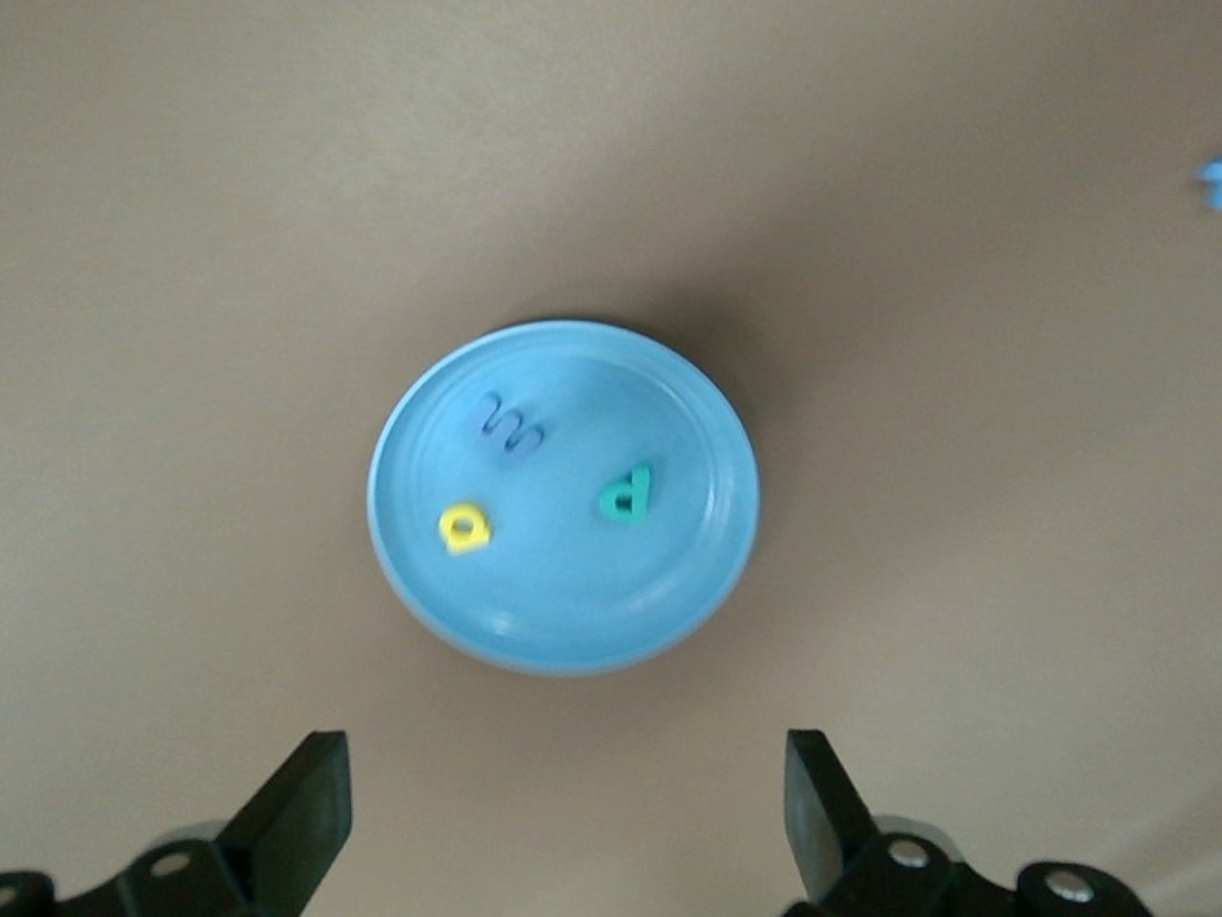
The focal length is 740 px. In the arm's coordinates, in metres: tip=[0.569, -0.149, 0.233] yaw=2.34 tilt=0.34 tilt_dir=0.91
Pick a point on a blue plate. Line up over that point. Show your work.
Blue plate: at (566, 482)
Where the gripper would land: (571, 400)
Error right in the picture ~ -0.004 m
Error up in the picture ~ -0.045 m
Picture right, in the arm's axes = (cos(yaw), sin(yaw)) = (cos(2.34), sin(2.34)) = (-0.696, 0.718)
Picture up, in the arm's axes = (-sin(yaw), cos(yaw)) = (-0.718, -0.696)
Move = error right * picture right + error up * picture up = -0.004 * (-0.696, 0.718) + (-0.045) * (-0.718, -0.696) = (0.035, 0.028) m
Target = tip + move = (0.569, -0.149) + (0.035, 0.028) = (0.604, -0.121) m
Length of the move = sqrt(0.035**2 + 0.028**2) = 0.045 m
Lined up already (within 0.02 m)? 0.045 >= 0.02, so no
